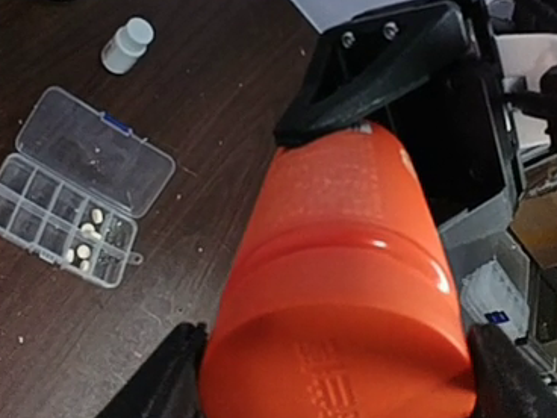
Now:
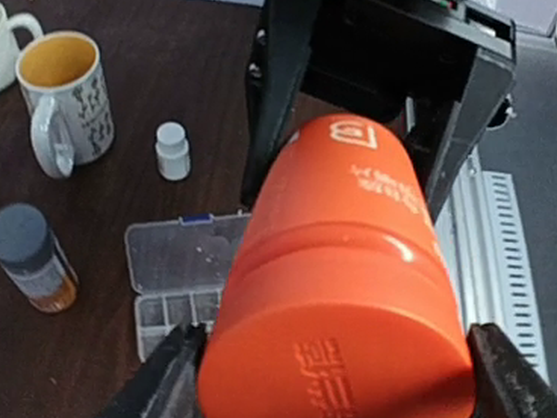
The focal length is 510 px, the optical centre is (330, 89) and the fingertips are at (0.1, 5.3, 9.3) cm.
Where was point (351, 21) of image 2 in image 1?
[451, 86]
